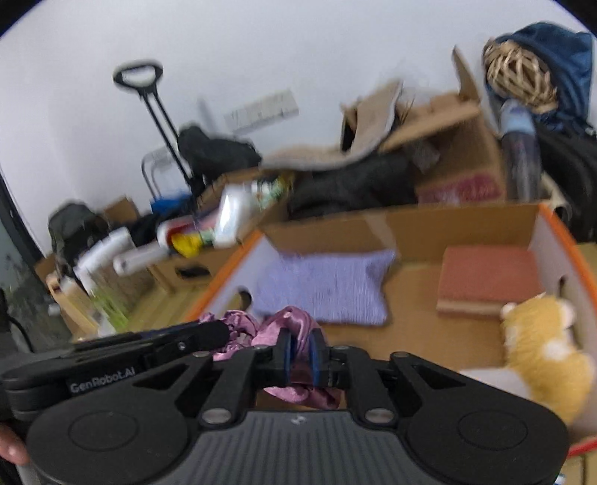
- From where this photo was taken, how far away is the flat rectangular lavender towel near <325, 287>, in centimetres? Roughly is fine.
= 27
- Out of the spot at <353, 116> and the spot at <120, 183>, which one is the farther away?
= spot at <120, 183>
- Depth-wise, which is further back, the spot at <305, 188> or the spot at <206, 207>?
= spot at <206, 207>
